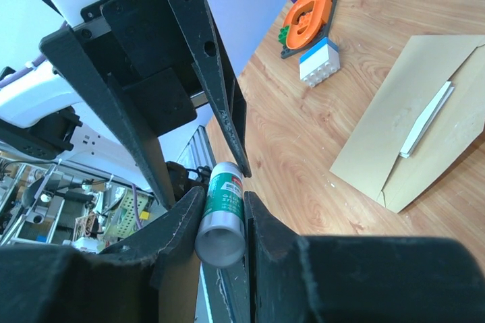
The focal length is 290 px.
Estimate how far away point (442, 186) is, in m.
0.303
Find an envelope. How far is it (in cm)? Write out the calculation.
Position in the image: (460, 59)
Endpoints: (375, 200), (476, 35)
Size in the image = √((476 − 375)² + (200 − 35)²) = 193 px
True size ≈ 22.0 cm
Depth = focal length × true size ÷ size in the image = 290 × 22.0 ÷ 193 = 33.1 cm
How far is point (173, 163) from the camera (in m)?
0.635
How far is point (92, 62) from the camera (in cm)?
17.1
